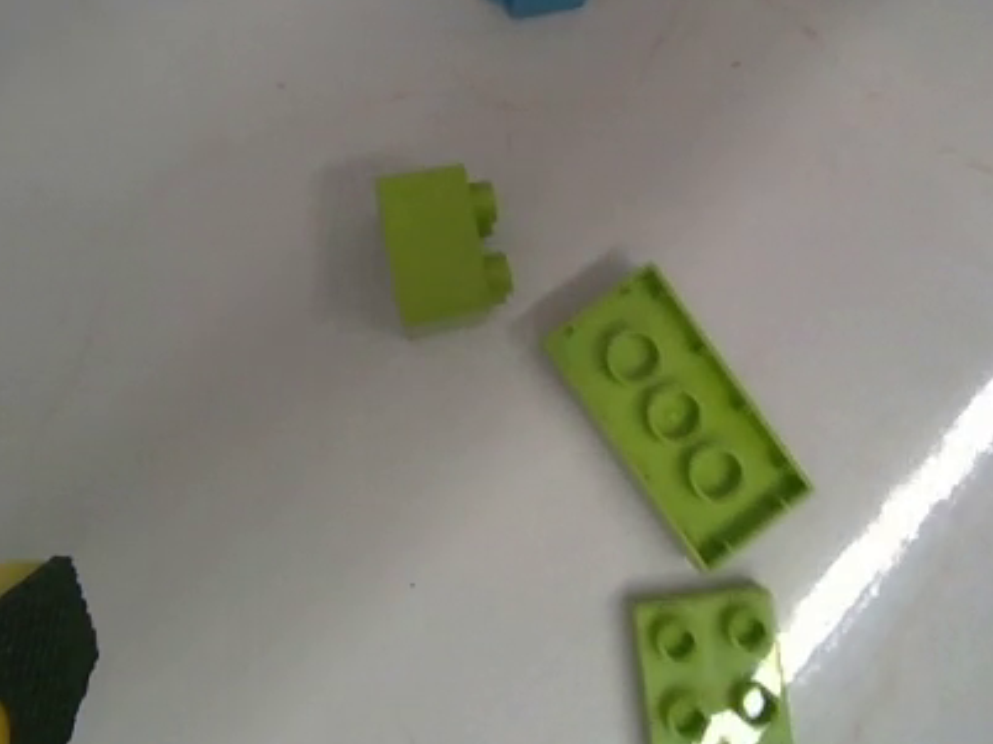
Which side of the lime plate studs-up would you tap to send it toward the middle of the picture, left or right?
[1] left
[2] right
2
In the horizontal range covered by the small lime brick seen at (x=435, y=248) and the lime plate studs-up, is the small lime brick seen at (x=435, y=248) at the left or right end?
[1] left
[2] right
1
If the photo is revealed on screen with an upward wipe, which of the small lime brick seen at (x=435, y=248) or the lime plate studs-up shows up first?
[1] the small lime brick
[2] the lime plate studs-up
2
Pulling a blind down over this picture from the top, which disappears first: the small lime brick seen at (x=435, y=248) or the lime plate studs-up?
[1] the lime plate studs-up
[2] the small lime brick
2
